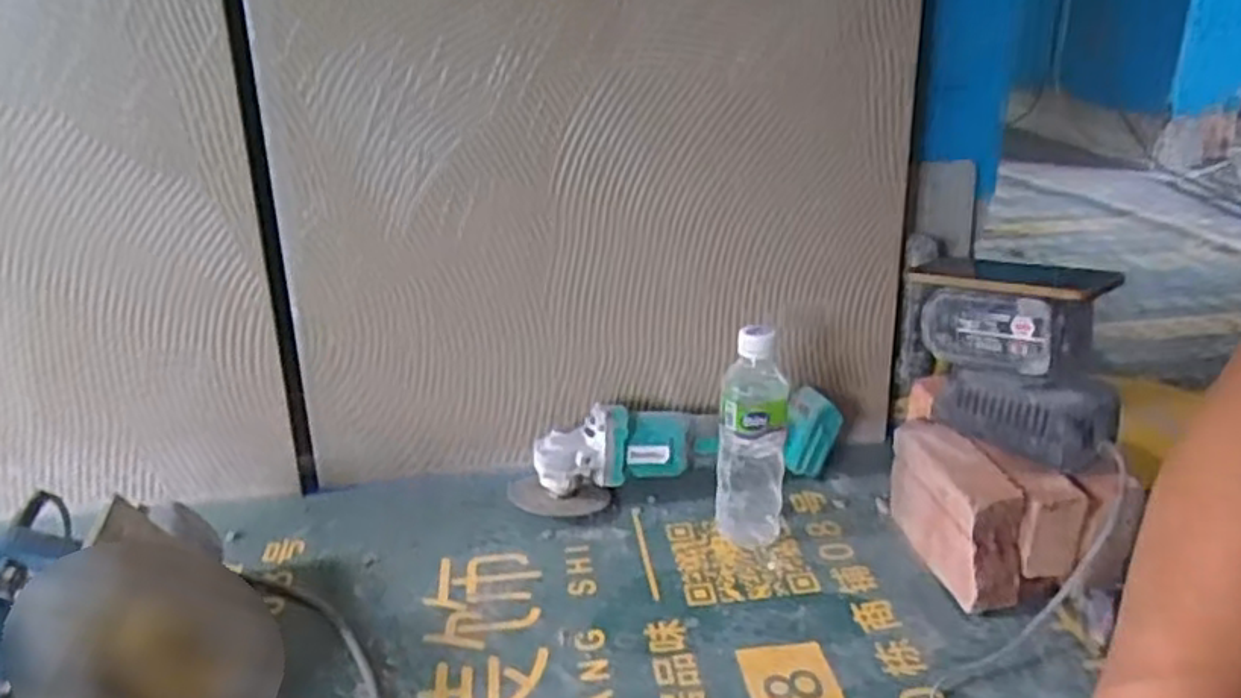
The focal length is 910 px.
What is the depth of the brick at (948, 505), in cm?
78.0
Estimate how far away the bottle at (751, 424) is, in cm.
81.2
